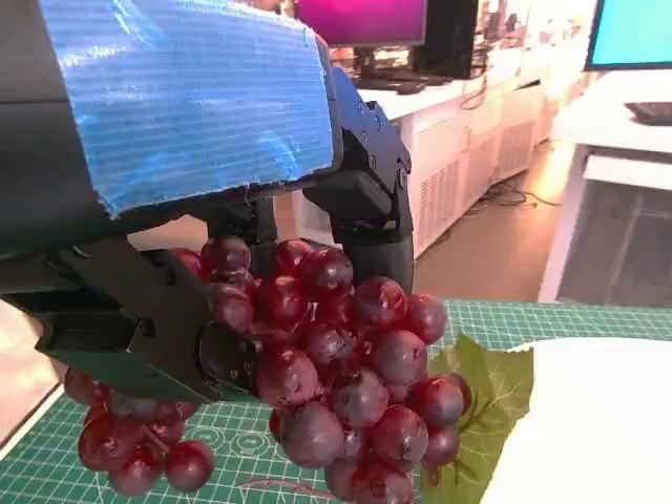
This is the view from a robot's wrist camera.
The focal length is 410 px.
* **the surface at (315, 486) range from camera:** 9.4 inches
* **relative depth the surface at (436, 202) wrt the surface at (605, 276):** 20.5 inches
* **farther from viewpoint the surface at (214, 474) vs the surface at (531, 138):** the surface at (531, 138)
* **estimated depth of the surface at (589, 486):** 9.2 inches
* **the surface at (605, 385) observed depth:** 10.3 inches
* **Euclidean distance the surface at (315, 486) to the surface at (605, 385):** 7.6 inches
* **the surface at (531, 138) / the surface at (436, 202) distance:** 67.7 inches
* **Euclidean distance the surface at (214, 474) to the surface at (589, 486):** 8.6 inches
